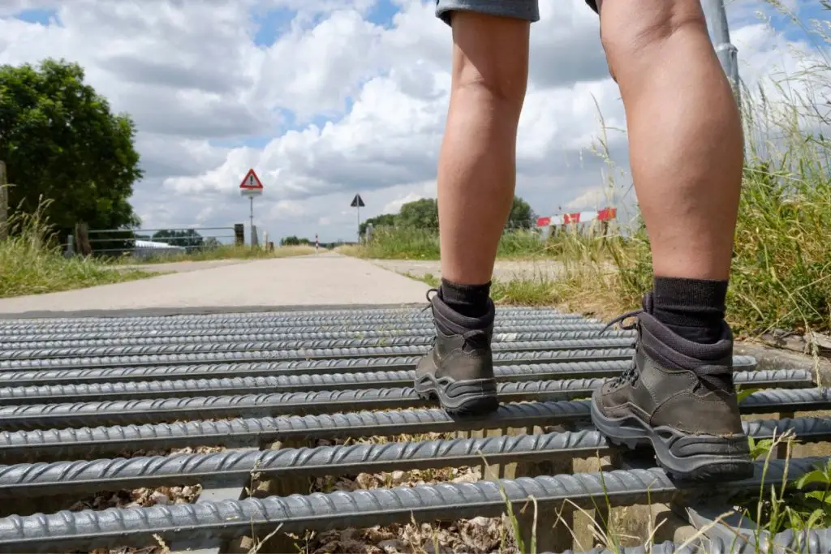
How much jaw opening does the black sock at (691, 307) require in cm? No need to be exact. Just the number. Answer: 8
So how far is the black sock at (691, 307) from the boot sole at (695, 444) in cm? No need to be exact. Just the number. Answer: 14
